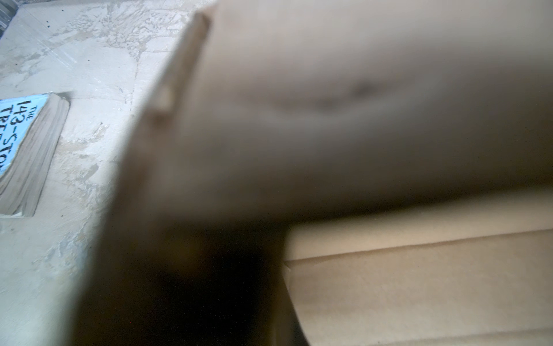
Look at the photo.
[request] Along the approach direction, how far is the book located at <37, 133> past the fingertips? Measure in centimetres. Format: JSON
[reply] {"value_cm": 13.8}
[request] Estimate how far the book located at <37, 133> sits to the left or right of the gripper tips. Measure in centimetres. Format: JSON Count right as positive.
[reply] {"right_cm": -23.8}
